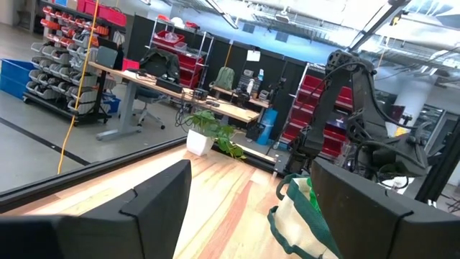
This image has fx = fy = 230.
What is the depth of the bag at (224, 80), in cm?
410.7
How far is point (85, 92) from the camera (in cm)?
268.0
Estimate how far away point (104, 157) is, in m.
2.281
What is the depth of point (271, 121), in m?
3.742
